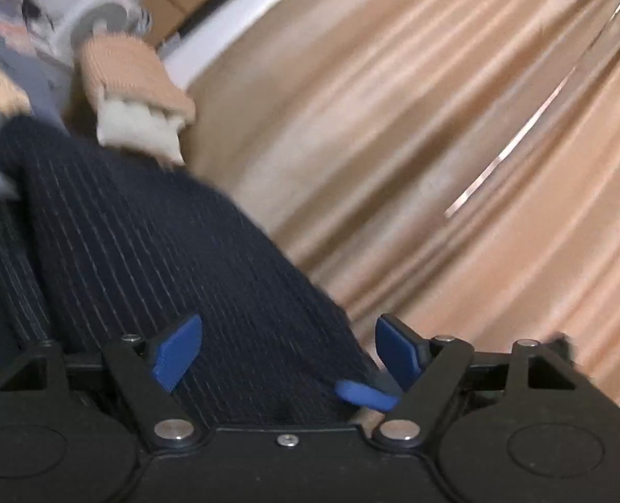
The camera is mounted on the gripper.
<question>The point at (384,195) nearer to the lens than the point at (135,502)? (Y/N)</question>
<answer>N</answer>
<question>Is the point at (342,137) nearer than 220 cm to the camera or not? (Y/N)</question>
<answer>Y</answer>
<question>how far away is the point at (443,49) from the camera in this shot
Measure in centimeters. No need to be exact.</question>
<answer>102</answer>
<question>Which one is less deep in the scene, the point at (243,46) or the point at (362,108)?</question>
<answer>point at (362,108)</answer>
